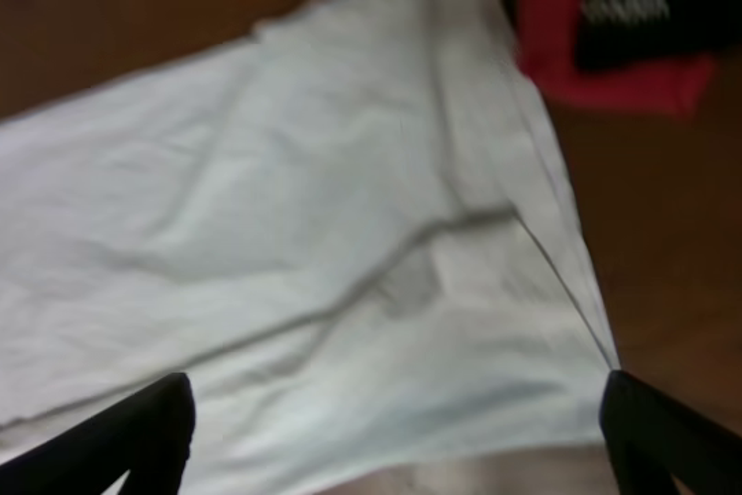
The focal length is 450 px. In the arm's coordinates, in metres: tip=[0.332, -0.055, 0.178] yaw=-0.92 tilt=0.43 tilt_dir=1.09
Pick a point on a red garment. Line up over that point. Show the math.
Red garment: pixel (656, 87)
Where the gripper would land: (452, 288)
Error right in the picture ≈ 0.110 m
Error up in the picture ≈ 0.115 m
Picture right, in the arm's axes = (cos(yaw), sin(yaw)) = (cos(-0.92), sin(-0.92)) = (0.606, -0.796)
Picture up, in the arm's axes = (-sin(yaw), cos(yaw)) = (0.796, 0.606)
Move = error right × picture right + error up × picture up = 0.110 × (0.606, -0.796) + 0.115 × (0.796, 0.606) = (0.158, -0.018) m
Target = tip + move = (0.332, -0.055) + (0.158, -0.018) = (0.490, -0.073) m
Distance to move = √(0.158² + (-0.018)²) = 0.159 m
Lined up to begin with (within 0.02 m)? 0.159 ≥ 0.02, so no
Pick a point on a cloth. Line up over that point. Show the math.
Cloth: pixel (275, 220)
Where the gripper would land: (452, 288)
Error right in the picture ≈ -0.118 m
Error up in the picture ≈ 0.042 m
Picture right, in the arm's axes = (cos(yaw), sin(yaw)) = (cos(-0.92), sin(-0.92)) = (0.606, -0.796)
Picture up, in the arm's axes = (-sin(yaw), cos(yaw)) = (0.796, 0.606)
Move = error right × picture right + error up × picture up = -0.118 × (0.606, -0.796) + 0.042 × (0.796, 0.606) = (-0.038, 0.119) m
Target = tip + move = (0.332, -0.055) + (-0.038, 0.119) = (0.294, 0.064) m
Distance to move = √((-0.038)² + 0.119²) = 0.125 m
Lined up to begin with (within 0.02 m)? 0.125 ≥ 0.02, so no
